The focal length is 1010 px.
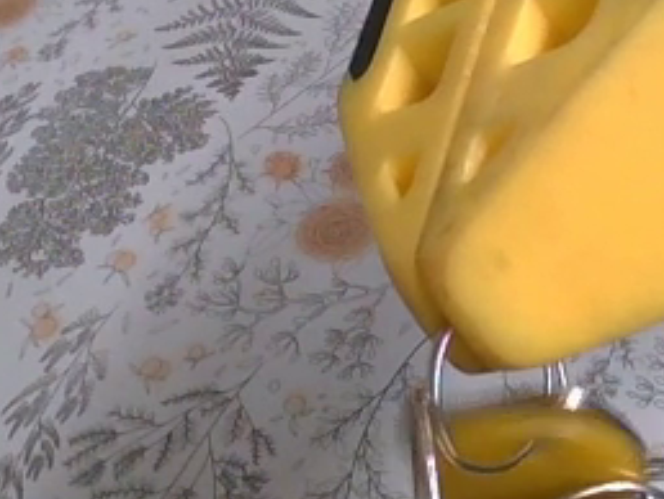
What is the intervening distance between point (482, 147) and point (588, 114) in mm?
11

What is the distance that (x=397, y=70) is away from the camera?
0.368 ft

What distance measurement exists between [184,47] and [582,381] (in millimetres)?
322

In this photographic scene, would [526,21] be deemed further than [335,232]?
No

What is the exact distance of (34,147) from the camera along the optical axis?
0.564 m

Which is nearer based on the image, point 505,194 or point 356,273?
point 505,194

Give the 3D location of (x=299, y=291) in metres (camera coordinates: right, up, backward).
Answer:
(-0.014, -0.019, -0.468)

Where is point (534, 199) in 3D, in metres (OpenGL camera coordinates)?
(0.018, 0.004, -0.086)

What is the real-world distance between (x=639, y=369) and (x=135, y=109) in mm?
314

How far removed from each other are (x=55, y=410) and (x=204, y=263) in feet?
0.311

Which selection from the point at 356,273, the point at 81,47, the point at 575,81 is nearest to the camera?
the point at 575,81

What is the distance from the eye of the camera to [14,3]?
0.660m

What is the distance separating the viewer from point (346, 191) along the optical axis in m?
0.505

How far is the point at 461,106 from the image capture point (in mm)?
98

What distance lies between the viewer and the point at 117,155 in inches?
21.60

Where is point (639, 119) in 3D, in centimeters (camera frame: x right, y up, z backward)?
(2.7, 1.1, -8.4)

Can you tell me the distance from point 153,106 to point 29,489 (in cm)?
23.1

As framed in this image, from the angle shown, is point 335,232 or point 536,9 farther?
point 335,232

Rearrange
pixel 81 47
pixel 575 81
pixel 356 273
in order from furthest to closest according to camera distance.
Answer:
pixel 81 47
pixel 356 273
pixel 575 81

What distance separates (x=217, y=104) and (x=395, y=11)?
454 millimetres

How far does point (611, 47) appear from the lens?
8.3 centimetres

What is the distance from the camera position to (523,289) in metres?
0.089

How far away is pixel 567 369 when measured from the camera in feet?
1.374
